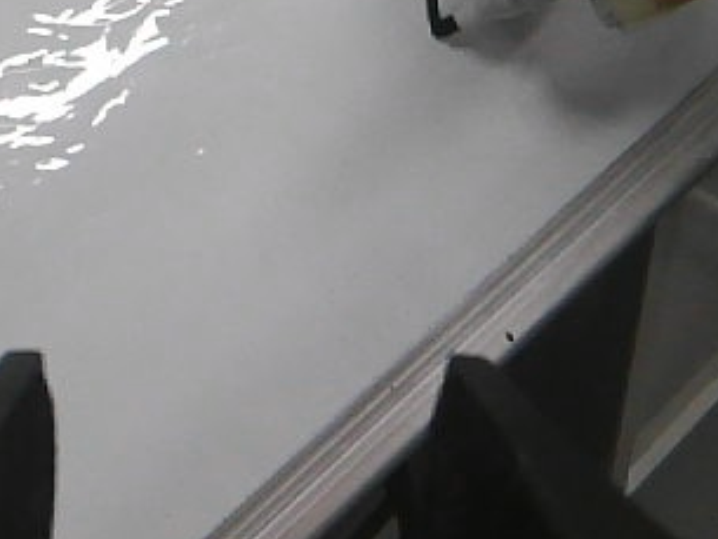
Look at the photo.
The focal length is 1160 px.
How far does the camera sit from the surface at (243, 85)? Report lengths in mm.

276

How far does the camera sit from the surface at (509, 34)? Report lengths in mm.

313

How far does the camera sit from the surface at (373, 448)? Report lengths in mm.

299

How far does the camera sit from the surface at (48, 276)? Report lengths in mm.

257

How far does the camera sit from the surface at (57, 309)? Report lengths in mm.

259

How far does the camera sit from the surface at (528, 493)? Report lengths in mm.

90

